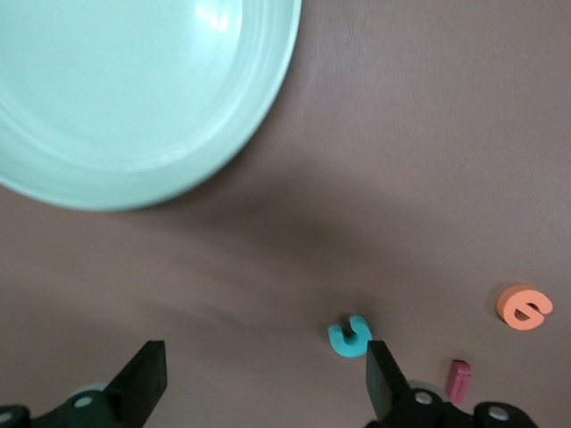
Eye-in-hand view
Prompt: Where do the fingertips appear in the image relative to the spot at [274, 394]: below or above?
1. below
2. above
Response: 2

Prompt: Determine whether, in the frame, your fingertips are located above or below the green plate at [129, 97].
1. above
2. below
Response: 2

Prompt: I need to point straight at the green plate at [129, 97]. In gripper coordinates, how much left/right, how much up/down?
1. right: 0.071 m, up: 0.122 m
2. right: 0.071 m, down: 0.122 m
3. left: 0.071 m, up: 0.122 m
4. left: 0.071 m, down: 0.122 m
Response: 3

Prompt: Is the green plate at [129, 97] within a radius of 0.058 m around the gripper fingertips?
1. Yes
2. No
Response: 2

